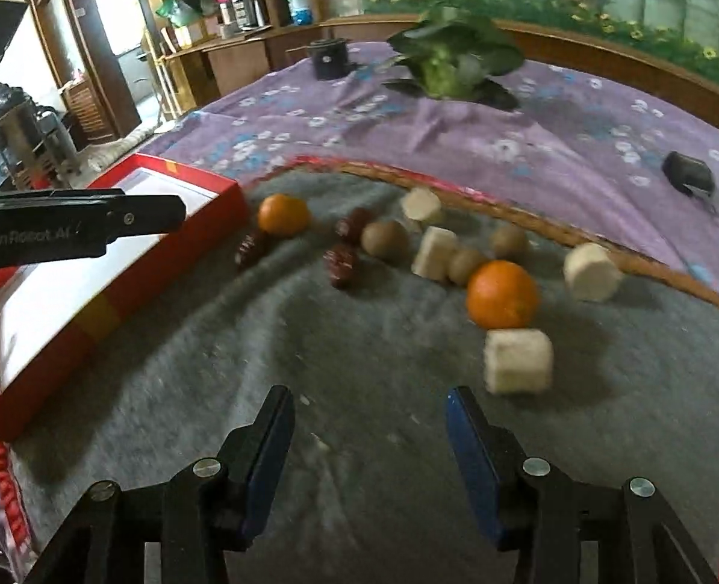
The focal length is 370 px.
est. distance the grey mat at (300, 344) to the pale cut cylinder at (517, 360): 10.6 cm
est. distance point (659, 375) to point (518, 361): 8.9 cm
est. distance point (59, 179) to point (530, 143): 376.2 cm
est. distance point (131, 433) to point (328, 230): 17.2 cm
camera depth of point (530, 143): 27.6 cm
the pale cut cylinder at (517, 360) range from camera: 14.1 cm
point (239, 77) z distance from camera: 146.2 cm
